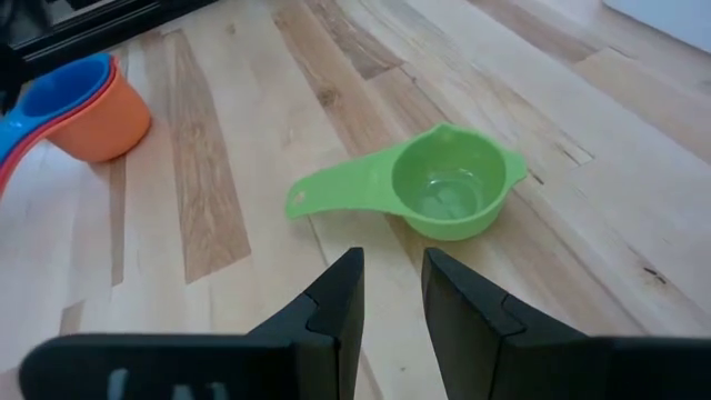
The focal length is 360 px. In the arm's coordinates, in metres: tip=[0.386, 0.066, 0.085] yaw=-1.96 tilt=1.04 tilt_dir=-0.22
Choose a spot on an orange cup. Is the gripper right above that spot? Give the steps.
Orange cup: at (106, 117)
Spot straight below the gripper: (431, 349)
Error right in the picture ≈ -0.240 m
Error up in the picture ≈ 0.185 m
Picture right, in the arm's axes = (cos(yaw), sin(yaw)) = (cos(-1.96), sin(-1.96)) = (-0.379, -0.925)
Picture up, in the arm's axes = (-sin(yaw), cos(yaw)) = (0.925, -0.379)
Move = error right × picture right + error up × picture up = -0.240 × (-0.379, -0.925) + 0.185 × (0.925, -0.379) = (0.262, 0.152) m
Goal = tip + move = (0.386, 0.066) + (0.262, 0.152) = (0.648, 0.218) m
Length of the move = √(0.262² + 0.152²) = 0.303 m
Lined up (within 0.02 m)? 0.303 ≥ 0.02, so no
